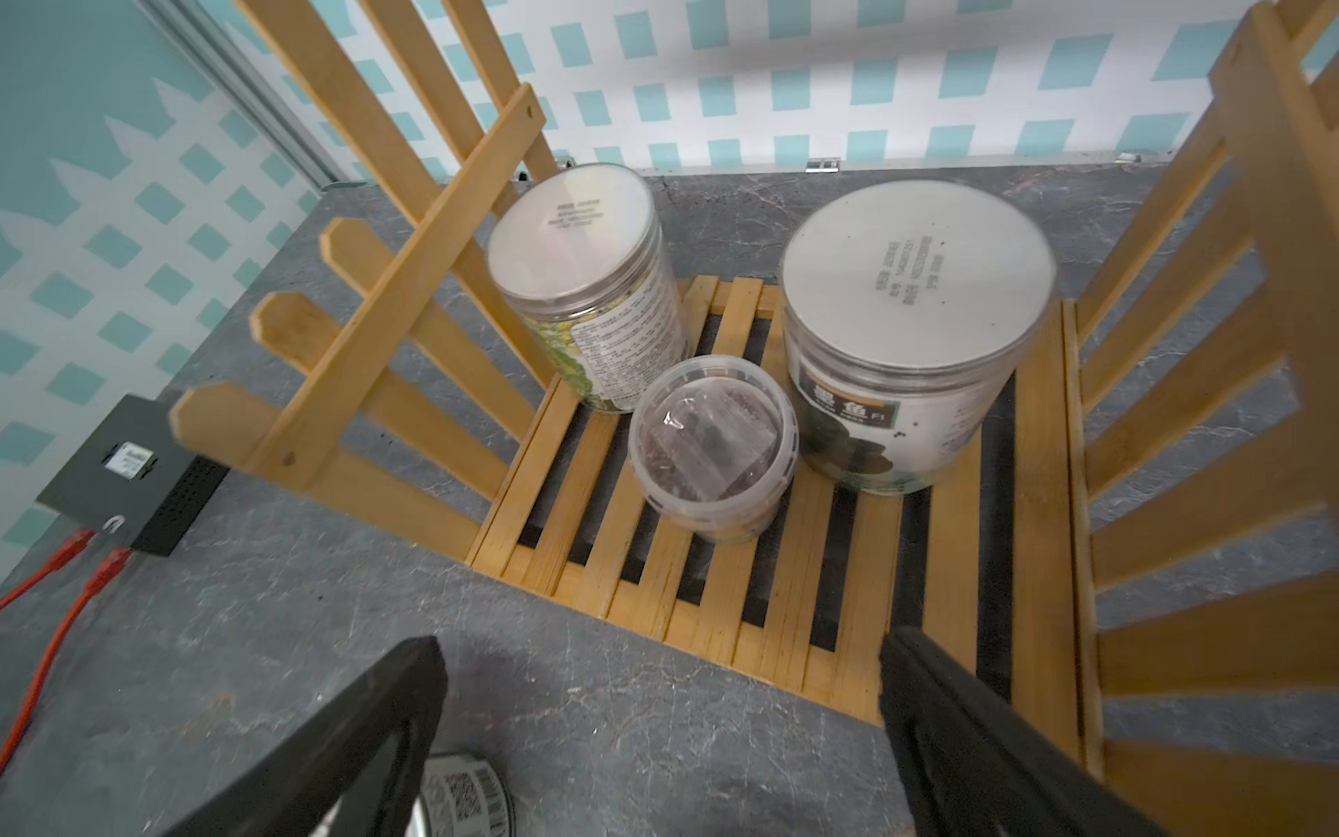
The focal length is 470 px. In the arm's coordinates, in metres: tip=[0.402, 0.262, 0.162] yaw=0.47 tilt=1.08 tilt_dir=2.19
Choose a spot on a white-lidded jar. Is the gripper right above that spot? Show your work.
White-lidded jar: pixel (918, 268)
Spot straight below the gripper: (744, 715)
Error right in the image ≈ 0.083 m
Error up in the image ≈ 0.116 m
Image right, in the arm's axes = (cos(yaw), sin(yaw)) = (cos(0.47), sin(0.47)) = (0.892, 0.453)
Image up, in the arm's axes = (-sin(yaw), cos(yaw)) = (-0.453, 0.892)
Move = error right · image right + error up · image up = 0.083 · (0.892, 0.453) + 0.116 · (-0.453, 0.892) = (0.021, 0.141) m
Goal = tip + move = (0.402, 0.262) + (0.021, 0.141) = (0.423, 0.403) m
Distance to move = √(0.021² + 0.141²) = 0.143 m
Lined up (within 0.02 m)? 0.143 ≥ 0.02, so no
